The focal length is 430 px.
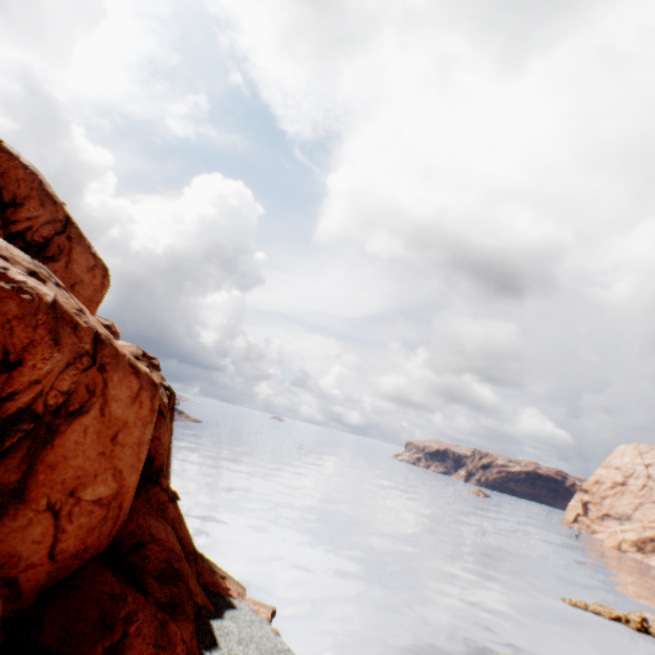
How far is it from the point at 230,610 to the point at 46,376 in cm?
2086

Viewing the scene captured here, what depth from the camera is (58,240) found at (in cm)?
2850

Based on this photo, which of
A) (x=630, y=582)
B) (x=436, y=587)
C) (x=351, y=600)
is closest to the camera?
(x=351, y=600)

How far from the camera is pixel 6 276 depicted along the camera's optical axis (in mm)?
13212

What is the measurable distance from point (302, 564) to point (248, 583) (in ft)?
28.7

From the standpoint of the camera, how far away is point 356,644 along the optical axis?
29.9m

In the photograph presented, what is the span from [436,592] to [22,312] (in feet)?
150

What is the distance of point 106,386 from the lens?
19.2 meters

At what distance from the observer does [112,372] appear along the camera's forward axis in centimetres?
1973

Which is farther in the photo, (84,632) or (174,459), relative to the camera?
(174,459)

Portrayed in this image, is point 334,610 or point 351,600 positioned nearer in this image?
point 334,610

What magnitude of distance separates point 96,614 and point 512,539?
86.3 metres

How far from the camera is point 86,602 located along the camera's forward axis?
676 inches

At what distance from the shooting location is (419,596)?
4211 centimetres

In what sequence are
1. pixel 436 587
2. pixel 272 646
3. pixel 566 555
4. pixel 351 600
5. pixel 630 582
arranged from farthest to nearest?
pixel 566 555
pixel 630 582
pixel 436 587
pixel 351 600
pixel 272 646

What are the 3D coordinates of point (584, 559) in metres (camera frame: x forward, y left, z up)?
(84.78, -45.95, -41.73)

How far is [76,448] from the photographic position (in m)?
17.7

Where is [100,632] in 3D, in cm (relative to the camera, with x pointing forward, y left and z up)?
(1608, 864, -1150)

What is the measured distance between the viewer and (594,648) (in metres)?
41.4

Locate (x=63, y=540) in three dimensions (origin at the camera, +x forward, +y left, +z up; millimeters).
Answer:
(17254, 11000, -8804)

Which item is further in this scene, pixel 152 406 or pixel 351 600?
pixel 351 600

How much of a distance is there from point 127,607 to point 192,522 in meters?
30.3

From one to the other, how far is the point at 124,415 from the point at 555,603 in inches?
2120
